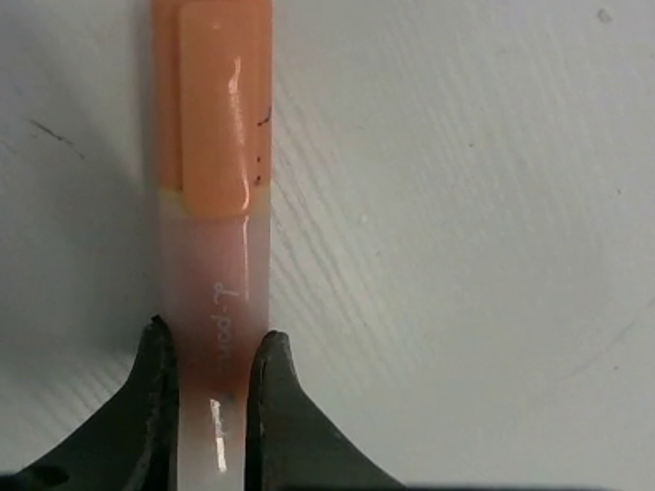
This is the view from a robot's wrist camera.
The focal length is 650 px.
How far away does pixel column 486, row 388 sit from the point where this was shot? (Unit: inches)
Depth: 7.3 inches.
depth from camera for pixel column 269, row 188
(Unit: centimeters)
Depth: 13.5 centimeters.
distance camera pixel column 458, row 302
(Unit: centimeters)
17.3 centimeters, roughly.
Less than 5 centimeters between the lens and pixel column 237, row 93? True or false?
False
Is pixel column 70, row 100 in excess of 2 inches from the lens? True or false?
True
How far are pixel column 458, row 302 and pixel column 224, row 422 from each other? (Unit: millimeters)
Somewhere around 69 millimeters.
